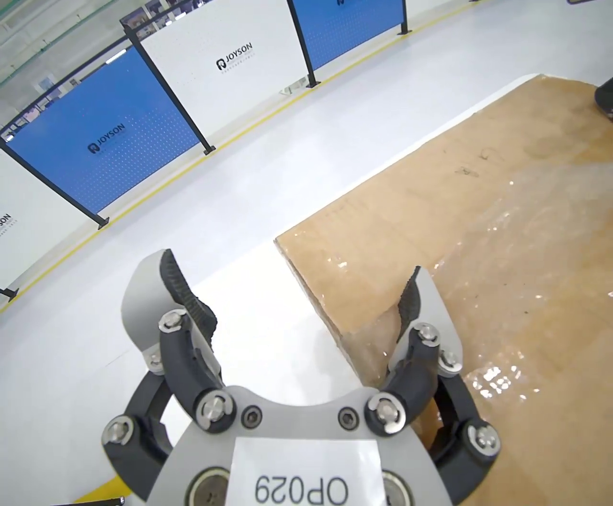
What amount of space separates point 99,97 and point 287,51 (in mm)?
1868

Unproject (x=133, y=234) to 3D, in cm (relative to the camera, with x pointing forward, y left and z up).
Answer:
(206.1, 150.8, 22.4)

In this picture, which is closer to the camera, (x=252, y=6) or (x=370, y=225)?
(x=370, y=225)

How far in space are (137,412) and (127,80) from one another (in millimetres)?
2846

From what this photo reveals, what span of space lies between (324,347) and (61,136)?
297.9 centimetres

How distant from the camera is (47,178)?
79.98 inches

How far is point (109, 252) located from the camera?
202.9 cm

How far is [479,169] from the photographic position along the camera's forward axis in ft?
0.525

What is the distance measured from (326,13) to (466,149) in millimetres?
3249

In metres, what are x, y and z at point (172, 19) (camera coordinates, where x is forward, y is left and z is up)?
(1.768, 1.063, 2.023)

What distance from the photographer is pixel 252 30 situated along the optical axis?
207.4 centimetres

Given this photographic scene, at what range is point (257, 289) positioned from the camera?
0.360m

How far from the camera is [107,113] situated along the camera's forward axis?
6.475ft

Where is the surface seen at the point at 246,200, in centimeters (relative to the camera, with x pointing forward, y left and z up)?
(173.7, 38.2, 43.8)

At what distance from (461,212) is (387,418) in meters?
0.141

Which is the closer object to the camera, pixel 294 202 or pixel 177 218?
pixel 294 202

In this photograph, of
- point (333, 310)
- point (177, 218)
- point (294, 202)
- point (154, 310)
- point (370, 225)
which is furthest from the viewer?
point (177, 218)

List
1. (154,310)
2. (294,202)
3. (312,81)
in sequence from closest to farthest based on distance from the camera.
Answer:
(154,310)
(294,202)
(312,81)

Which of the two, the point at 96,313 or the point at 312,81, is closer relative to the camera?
the point at 96,313

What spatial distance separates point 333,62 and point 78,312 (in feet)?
11.718

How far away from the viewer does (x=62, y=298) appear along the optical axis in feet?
6.161

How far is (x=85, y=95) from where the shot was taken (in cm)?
182.3

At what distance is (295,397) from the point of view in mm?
254
